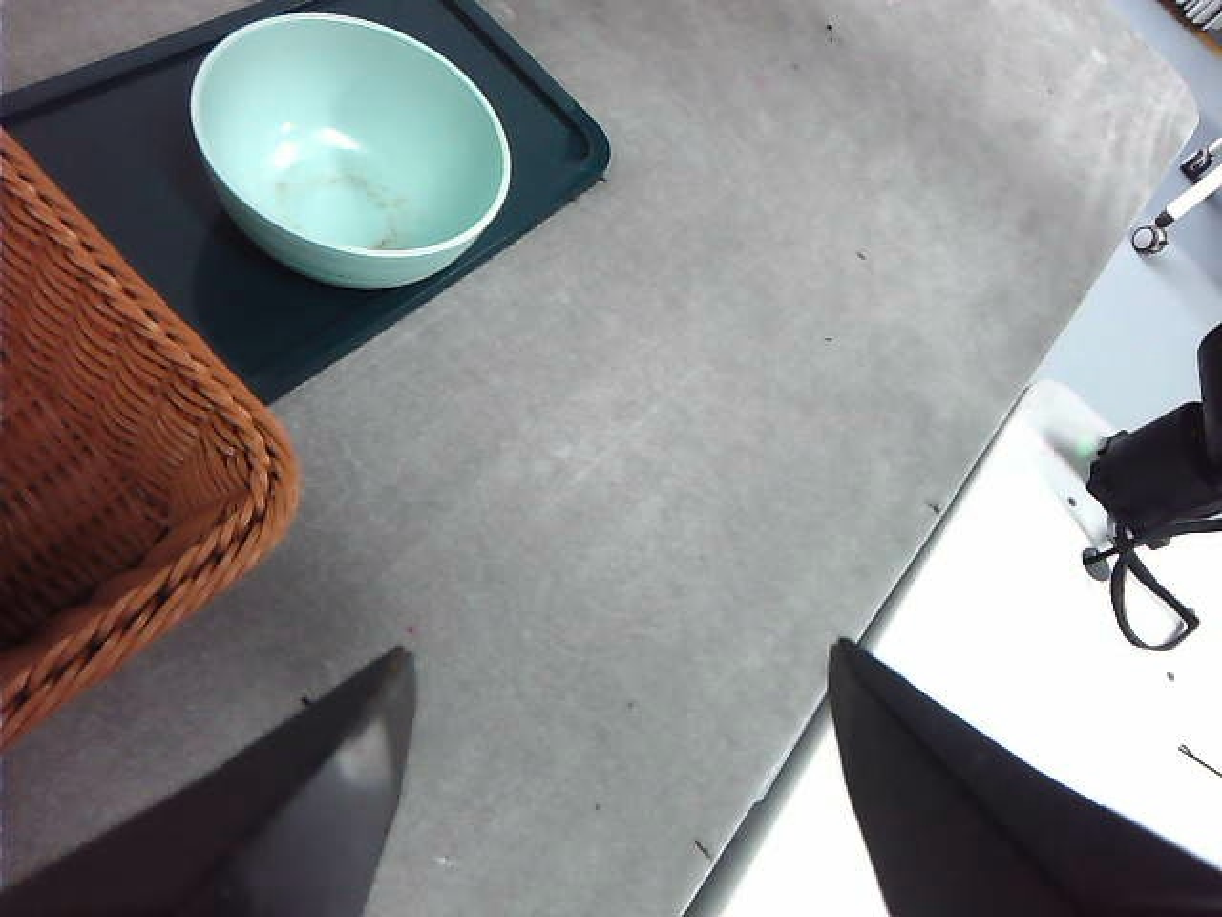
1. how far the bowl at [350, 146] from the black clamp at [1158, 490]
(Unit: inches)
~17.6 inches
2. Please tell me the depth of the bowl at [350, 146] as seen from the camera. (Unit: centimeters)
Approximately 39.7 centimeters.
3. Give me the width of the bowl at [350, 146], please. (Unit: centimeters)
Around 12.1 centimeters across.
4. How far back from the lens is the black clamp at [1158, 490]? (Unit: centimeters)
46.9 centimeters or so.
